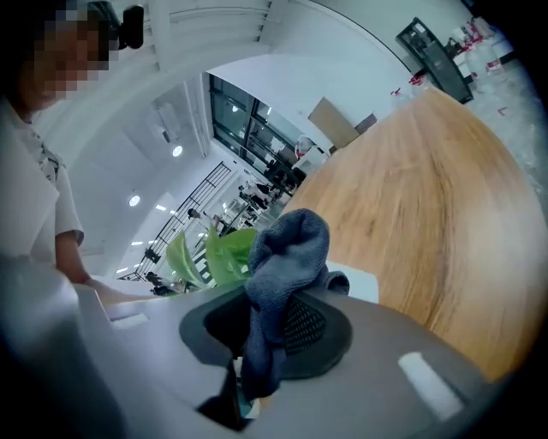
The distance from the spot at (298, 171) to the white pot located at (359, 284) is 3.35 metres.
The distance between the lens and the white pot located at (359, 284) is 0.17 metres.
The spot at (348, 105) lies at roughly 1.77 metres from the camera.
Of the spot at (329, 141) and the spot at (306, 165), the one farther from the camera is the spot at (306, 165).
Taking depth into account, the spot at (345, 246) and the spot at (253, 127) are 5.18 metres apart.
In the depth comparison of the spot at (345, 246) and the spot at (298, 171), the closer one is the spot at (345, 246).
